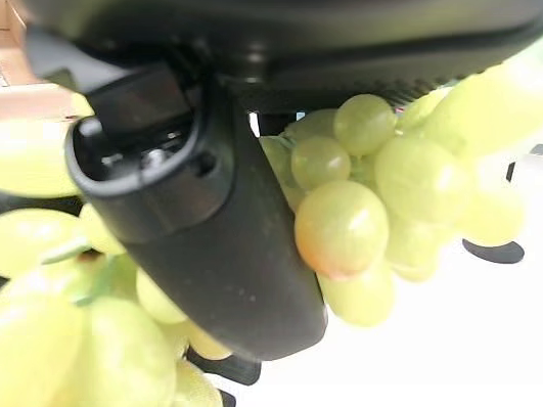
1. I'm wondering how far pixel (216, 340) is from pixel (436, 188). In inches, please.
3.0
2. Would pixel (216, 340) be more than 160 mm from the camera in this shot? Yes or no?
no
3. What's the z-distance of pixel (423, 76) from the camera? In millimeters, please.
63
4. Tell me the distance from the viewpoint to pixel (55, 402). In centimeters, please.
8.0
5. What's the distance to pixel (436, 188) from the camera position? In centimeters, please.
7.2
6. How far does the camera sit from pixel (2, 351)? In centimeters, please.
7.1
